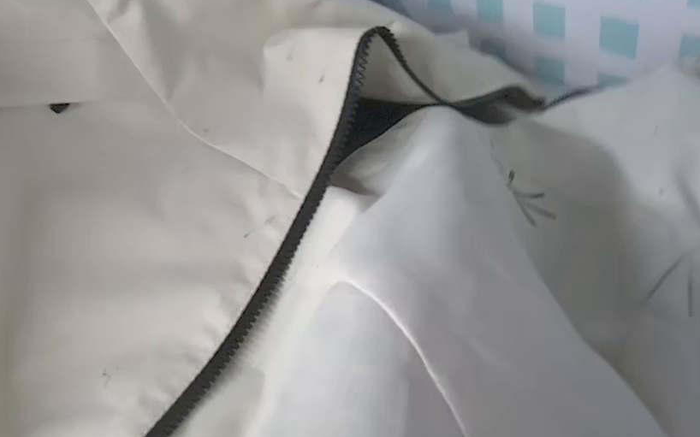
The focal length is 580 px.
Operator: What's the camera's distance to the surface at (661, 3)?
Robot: 44.2 cm
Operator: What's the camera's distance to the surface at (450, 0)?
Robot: 58.8 cm
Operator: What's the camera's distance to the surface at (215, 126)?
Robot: 25.6 cm
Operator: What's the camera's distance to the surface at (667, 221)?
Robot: 27.3 cm
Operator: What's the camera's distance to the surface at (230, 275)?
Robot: 23.7 cm
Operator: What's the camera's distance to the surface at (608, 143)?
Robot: 32.0 cm
